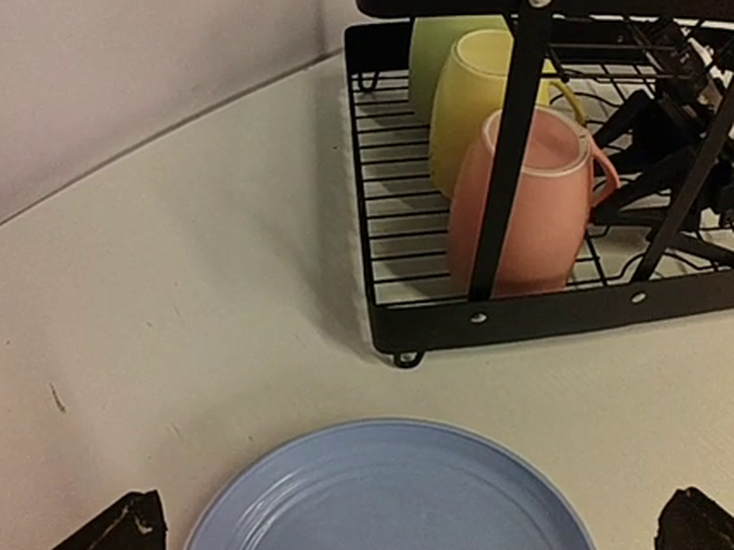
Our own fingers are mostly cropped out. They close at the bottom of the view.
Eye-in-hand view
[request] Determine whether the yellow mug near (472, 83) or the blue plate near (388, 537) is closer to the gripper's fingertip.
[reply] the blue plate
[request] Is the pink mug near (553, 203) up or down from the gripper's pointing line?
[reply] down
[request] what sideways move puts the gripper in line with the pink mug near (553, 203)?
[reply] 6.9 centimeters to the right
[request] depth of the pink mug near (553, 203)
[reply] 28.7 centimeters
